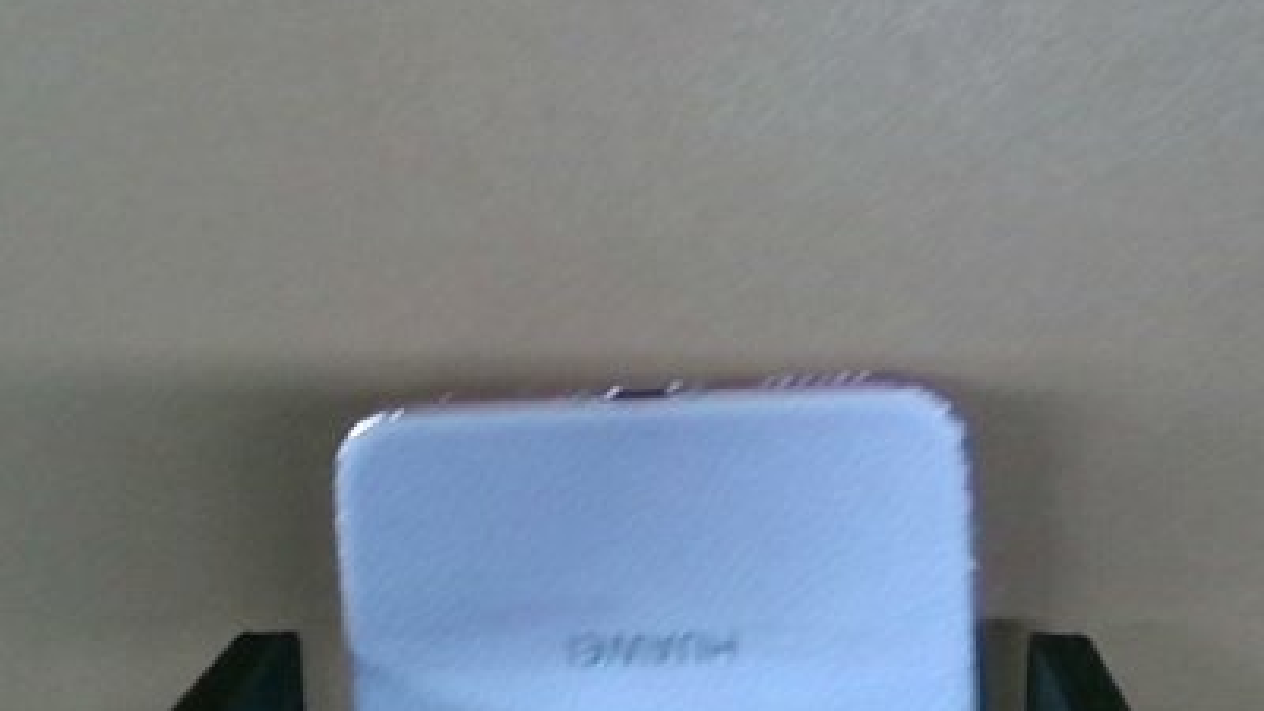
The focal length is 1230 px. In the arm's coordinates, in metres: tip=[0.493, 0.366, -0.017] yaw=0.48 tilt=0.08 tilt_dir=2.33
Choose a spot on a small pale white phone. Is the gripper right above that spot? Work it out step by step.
Small pale white phone: pixel (658, 636)
Going straight down, the gripper lands at: (666, 663)
Gap right in the image ≈ 0.001 m
Gap up in the image ≈ 0.013 m
Image right, in the arm's axes = (cos(yaw), sin(yaw)) = (cos(0.48), sin(0.48)) = (0.887, 0.462)
Image up, in the arm's axes = (-sin(yaw), cos(yaw)) = (-0.462, 0.887)
Move = gap right × image right + gap up × image up = 0.001 × (0.887, 0.462) + 0.013 × (-0.462, 0.887) = (-0.005, 0.012) m
Target = tip + move = (0.493, 0.366) + (-0.005, 0.012) = (0.488, 0.378) m
Distance to move = √((-0.005)² + 0.012²) = 0.013 m
Lined up (within 0.02 m)? 0.013 < 0.02, so yes
